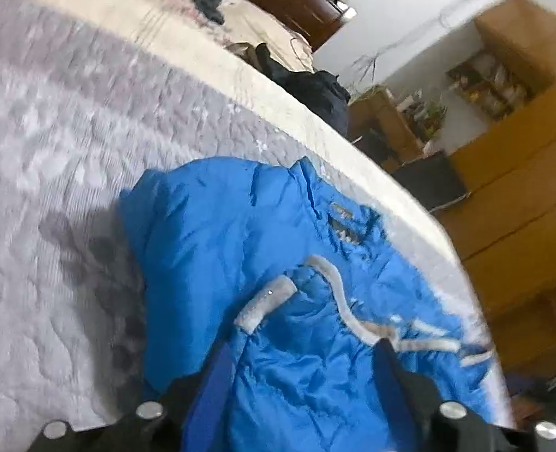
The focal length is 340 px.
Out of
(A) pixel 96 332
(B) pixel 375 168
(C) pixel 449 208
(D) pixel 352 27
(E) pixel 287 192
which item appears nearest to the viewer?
(A) pixel 96 332

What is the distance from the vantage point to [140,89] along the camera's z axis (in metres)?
0.293

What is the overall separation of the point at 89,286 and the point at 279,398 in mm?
126

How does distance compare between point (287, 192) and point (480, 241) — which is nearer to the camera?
point (287, 192)

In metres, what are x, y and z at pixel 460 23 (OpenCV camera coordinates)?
(1.704, -2.071, 2.484)

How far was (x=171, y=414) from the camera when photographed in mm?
74

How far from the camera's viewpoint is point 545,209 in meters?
1.472

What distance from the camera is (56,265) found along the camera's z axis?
16.1 cm

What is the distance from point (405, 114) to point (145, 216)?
3.215 m

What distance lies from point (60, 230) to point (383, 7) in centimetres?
312.2

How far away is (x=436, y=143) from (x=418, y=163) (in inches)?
41.57

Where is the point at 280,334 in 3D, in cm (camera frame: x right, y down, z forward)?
(0.1, 6.0, 17.7)

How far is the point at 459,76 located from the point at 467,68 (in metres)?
0.133

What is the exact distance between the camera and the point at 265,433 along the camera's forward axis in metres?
0.129

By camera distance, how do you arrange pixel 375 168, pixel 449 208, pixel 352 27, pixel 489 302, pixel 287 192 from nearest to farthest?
pixel 287 192 → pixel 375 168 → pixel 489 302 → pixel 449 208 → pixel 352 27

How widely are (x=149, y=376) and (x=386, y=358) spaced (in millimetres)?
118

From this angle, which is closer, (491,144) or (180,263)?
(180,263)

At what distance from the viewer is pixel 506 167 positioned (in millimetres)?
1749

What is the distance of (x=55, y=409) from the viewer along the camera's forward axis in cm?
11.9

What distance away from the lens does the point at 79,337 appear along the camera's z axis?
151 millimetres

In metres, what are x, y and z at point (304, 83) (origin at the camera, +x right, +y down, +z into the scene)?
(0.061, -0.370, 0.807)

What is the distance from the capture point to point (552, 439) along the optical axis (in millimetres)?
49

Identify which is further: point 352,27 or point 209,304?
point 352,27
